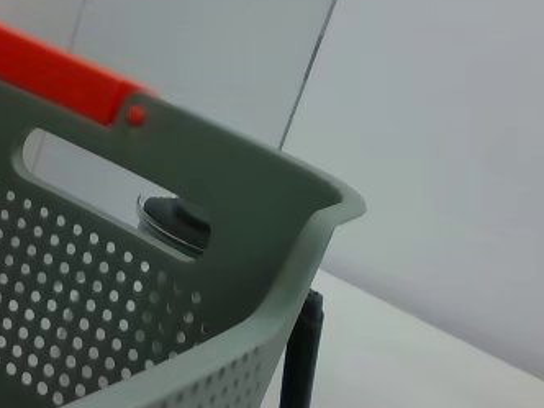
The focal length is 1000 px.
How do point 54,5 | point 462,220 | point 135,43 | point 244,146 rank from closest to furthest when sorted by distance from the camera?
point 244,146 < point 54,5 < point 135,43 < point 462,220

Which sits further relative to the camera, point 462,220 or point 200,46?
point 462,220

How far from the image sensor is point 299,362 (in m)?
0.53

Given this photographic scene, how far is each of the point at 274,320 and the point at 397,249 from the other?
0.62 metres

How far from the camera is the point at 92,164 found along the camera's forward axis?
0.69m

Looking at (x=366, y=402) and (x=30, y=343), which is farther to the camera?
(x=366, y=402)

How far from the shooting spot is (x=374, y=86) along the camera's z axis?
0.94 m

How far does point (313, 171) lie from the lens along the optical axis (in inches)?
16.13

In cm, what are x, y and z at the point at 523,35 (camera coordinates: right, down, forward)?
(21.5, -14.6, 88.3)

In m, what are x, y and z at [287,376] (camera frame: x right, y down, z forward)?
(0.008, 0.092, 0.537)

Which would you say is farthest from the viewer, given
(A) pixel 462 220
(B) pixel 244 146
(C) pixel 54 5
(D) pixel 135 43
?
(A) pixel 462 220

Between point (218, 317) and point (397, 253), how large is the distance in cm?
53.1

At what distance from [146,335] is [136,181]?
29.5cm

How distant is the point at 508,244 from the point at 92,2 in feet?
1.53

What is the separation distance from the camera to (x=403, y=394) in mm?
746

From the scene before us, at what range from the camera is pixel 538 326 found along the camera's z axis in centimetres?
90.9

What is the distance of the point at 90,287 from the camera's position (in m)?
0.47

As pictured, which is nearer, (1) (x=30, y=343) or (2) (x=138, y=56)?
(1) (x=30, y=343)

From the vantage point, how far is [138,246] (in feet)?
1.50

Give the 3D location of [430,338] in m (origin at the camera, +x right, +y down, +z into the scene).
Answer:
(0.136, 0.116, 0.882)

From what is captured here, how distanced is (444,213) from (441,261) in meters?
0.04

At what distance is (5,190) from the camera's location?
1.571 ft

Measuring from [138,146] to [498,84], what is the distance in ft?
1.70
